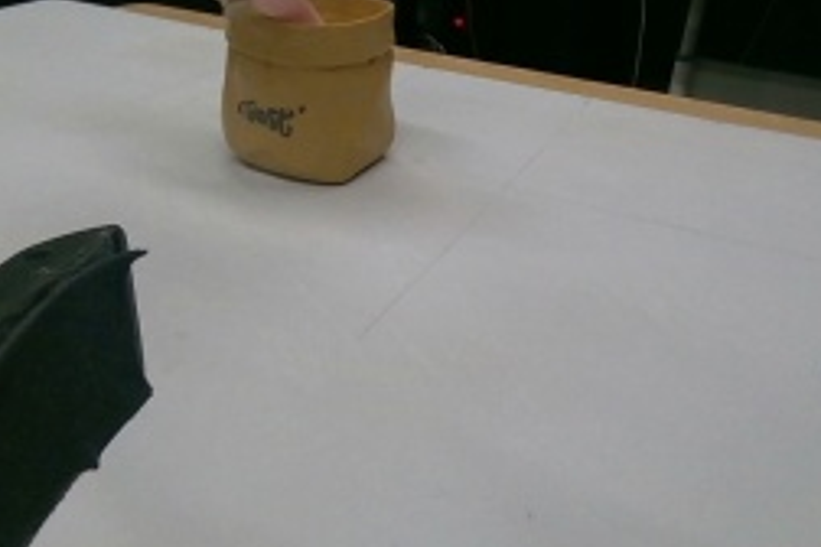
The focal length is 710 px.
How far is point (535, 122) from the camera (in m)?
0.418
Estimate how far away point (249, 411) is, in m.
0.207
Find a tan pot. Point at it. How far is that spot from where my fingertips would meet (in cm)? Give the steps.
Where the fingertips would meet: at (481, 272), depth ≈ 11.2 cm
Tan pot: at (307, 73), depth ≈ 30.9 cm
Forward = object depth - fingertip depth = 30.9 - 11.2 = 19.7 cm
Right of the fingertips ≈ -6.0 cm
Down from the fingertips ≈ -7.5 cm
Distance = √(forward² + right² + down²) = √(19.7² + (-6.0)² + (-7.5)²) = 21.9 cm
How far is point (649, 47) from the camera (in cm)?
169.2
